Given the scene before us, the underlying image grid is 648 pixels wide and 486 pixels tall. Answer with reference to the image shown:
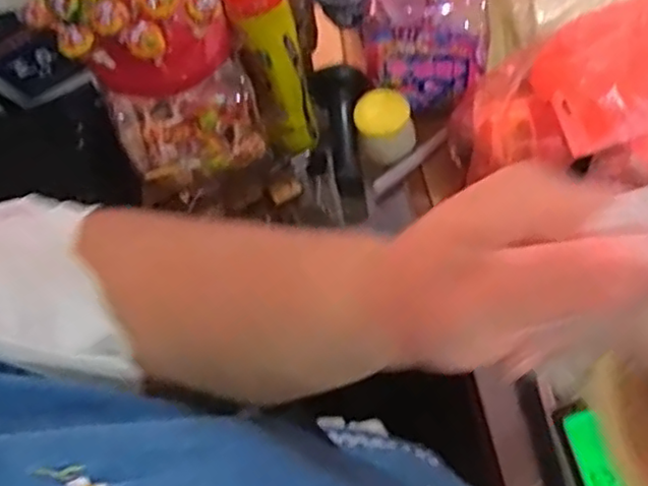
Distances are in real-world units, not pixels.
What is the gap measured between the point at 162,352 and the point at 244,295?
0.148ft

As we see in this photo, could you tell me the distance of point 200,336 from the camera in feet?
1.027

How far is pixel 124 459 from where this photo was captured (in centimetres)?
23.7

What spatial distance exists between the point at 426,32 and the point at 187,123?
276mm

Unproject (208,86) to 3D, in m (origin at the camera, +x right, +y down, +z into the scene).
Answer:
(-0.117, -0.169, 0.716)

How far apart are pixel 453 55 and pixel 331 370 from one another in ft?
1.476

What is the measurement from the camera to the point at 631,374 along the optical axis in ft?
0.806

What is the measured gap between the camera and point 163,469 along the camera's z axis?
24.0 centimetres

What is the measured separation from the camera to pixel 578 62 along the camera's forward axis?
0.589m

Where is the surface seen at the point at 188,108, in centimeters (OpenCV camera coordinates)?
(-13.5, -14.4, 71.1)

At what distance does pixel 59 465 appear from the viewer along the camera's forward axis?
0.221m

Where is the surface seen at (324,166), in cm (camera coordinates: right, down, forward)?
(0.6, -8.6, 72.3)

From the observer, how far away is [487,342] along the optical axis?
22.0cm

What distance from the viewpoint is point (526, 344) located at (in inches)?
9.30

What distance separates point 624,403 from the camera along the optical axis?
0.813 ft
